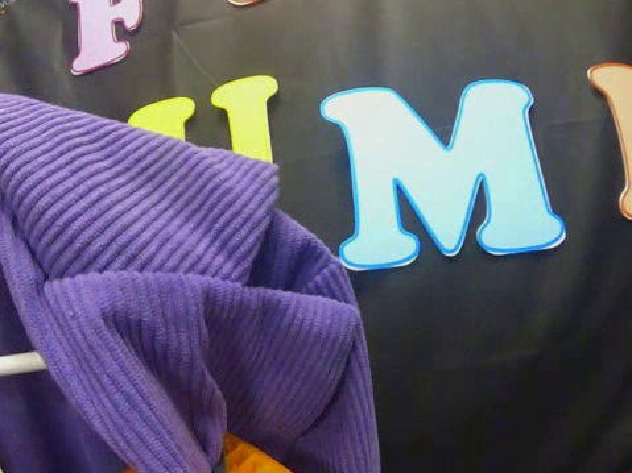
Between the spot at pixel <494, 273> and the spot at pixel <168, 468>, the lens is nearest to the spot at pixel <168, 468>.
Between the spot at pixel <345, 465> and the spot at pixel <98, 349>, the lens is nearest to the spot at pixel <98, 349>.
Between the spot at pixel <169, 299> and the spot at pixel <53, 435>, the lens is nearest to the spot at pixel <169, 299>.
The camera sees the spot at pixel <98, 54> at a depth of 84.2 cm.
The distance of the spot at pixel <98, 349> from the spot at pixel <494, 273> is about 63.9 cm.
